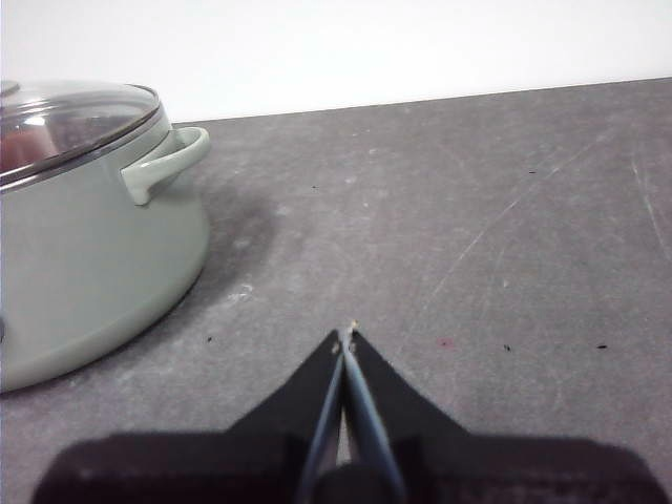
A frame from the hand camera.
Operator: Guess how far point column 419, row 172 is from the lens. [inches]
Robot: It's 20.1 inches away.
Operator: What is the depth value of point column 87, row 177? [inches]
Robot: Maybe 10.5 inches.
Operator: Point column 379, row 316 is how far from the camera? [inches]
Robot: 12.6 inches or so.
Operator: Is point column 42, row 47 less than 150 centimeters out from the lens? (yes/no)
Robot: Yes.
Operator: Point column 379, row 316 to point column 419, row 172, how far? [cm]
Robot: I get 23.6 centimeters.
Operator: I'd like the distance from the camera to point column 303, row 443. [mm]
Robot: It's about 72 millimeters away.
